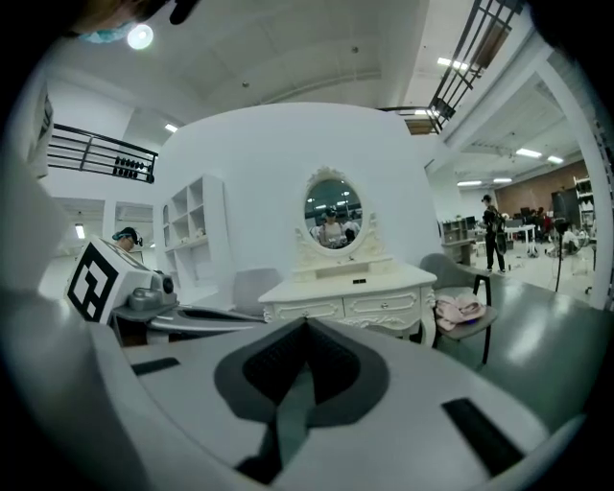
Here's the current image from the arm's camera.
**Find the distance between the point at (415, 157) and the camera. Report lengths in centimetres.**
The depth is 93.1 centimetres.

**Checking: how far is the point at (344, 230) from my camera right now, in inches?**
Close to 43.4 inches.

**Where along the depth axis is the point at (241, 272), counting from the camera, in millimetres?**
About 1318 millimetres from the camera.

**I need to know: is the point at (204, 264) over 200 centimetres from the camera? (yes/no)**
no

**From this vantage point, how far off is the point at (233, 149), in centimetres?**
About 131.8 centimetres from the camera.

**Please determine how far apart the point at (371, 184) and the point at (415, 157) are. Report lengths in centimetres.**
About 48.3 centimetres.

